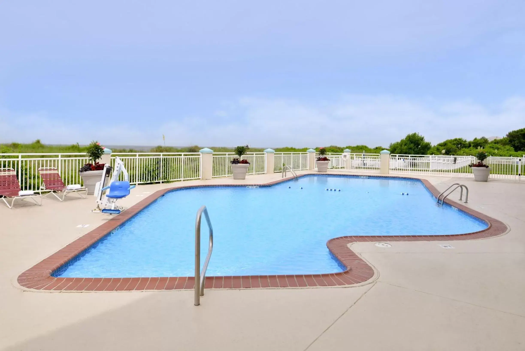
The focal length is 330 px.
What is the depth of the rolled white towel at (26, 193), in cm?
724.6
